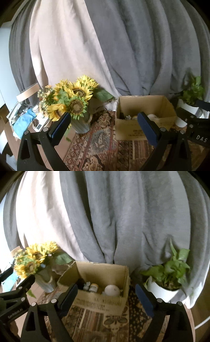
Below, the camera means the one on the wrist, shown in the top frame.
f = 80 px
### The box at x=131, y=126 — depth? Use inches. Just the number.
9.5

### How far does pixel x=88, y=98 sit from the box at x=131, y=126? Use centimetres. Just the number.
17.6

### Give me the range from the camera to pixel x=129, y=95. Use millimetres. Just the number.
453

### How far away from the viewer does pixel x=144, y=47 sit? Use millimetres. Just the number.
271

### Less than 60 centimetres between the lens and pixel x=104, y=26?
Yep.

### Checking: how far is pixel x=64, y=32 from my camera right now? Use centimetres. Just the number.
29.3

